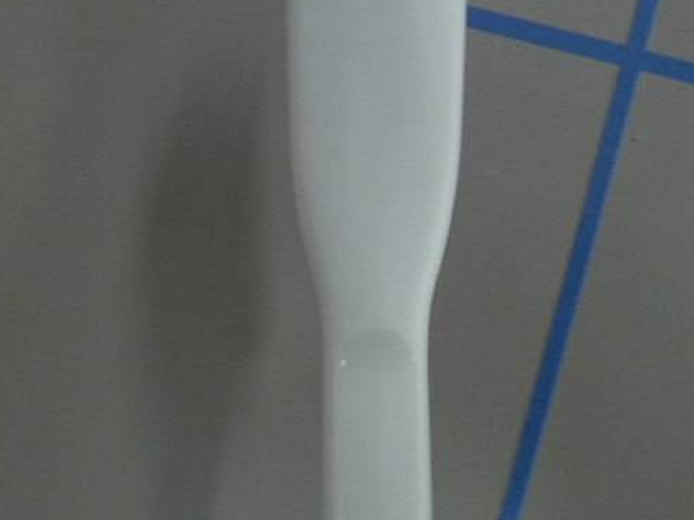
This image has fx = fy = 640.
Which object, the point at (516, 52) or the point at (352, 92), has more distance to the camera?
point at (516, 52)
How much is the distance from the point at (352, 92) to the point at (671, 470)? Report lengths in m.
0.302
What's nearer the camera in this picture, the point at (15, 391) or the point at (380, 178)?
point at (380, 178)
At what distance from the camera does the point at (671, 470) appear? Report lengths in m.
0.340
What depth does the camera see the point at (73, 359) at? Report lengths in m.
0.305
